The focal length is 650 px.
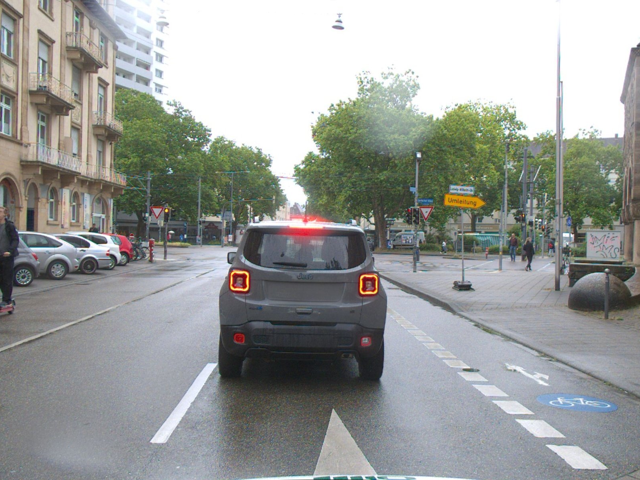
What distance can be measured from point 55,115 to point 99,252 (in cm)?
1530

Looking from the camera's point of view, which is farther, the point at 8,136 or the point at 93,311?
the point at 8,136

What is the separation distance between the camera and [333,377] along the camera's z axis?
20.7 feet

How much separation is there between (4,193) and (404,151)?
46623mm

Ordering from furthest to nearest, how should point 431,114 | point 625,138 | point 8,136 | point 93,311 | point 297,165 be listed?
point 297,165 → point 431,114 → point 8,136 → point 625,138 → point 93,311

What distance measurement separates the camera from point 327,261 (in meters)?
7.87

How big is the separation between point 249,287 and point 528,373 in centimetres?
360

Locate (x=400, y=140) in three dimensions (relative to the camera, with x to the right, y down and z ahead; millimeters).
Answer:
(8923, -10558, 71642)

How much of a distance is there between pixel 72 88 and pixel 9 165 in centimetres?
991

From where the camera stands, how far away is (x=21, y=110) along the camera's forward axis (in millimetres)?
32565

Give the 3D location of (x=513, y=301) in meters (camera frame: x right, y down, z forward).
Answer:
(4.56, 1.38, 15.18)

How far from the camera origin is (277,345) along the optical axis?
6.36 meters

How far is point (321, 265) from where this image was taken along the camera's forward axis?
6.46m

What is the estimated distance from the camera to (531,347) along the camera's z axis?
377 inches

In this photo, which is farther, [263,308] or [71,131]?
[71,131]

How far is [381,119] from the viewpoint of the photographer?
242 feet

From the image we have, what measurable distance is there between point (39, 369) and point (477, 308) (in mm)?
9720

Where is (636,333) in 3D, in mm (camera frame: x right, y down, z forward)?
(5234, 1475, 10619)

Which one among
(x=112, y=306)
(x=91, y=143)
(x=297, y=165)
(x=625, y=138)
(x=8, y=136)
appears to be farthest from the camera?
(x=297, y=165)

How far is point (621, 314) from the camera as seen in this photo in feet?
41.6

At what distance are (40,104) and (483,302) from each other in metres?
27.4

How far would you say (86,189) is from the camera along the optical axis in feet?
139

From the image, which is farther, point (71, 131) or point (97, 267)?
point (71, 131)
